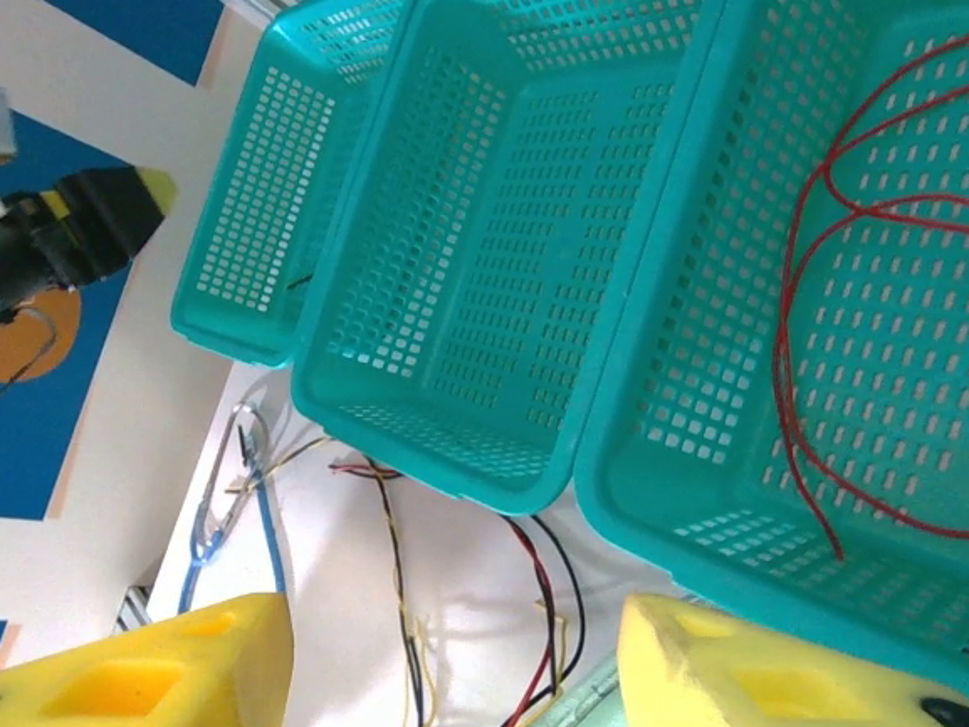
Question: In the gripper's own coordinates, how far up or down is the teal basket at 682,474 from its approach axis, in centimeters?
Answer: down by 11.9 centimeters

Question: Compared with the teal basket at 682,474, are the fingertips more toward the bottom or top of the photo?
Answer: bottom

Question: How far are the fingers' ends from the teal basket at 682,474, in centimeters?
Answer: 27.3 centimeters

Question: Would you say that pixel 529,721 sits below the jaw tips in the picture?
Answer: yes

